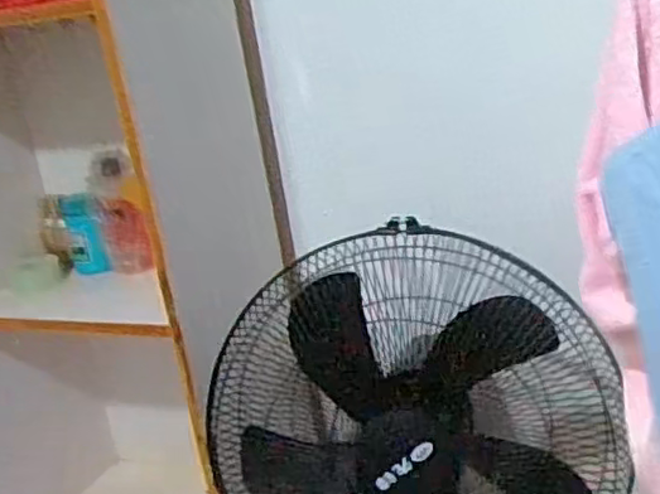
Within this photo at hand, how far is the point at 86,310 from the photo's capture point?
1.282 meters

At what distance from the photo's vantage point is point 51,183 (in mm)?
1191

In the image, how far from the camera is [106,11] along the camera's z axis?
790mm

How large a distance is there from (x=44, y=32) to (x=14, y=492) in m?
0.695

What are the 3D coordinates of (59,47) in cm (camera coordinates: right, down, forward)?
(-39.2, -29.3, 113.7)

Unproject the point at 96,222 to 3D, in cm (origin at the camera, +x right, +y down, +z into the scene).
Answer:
(-33.0, -3.7, 111.9)

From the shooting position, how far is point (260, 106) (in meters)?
1.029

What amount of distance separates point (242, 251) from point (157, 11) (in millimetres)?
320

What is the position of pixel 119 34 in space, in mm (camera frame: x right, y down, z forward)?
(-217, -221, 800)

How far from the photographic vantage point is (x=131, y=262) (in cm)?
112.8

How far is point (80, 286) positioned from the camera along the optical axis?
4.172 feet

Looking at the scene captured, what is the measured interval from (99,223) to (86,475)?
0.477m

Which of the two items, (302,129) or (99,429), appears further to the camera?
(99,429)

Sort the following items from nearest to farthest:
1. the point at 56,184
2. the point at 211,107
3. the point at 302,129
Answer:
1. the point at 211,107
2. the point at 302,129
3. the point at 56,184

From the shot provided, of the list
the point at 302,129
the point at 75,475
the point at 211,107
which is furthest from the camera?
the point at 75,475

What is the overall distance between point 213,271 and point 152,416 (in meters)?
0.565

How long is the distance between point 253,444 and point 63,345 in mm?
556

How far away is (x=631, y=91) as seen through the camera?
0.449 meters

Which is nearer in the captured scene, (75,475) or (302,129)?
(302,129)

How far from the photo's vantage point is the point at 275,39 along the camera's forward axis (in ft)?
3.376

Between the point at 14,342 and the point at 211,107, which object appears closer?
the point at 211,107

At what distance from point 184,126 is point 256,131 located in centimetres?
14.7

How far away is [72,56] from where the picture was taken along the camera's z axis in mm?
1156
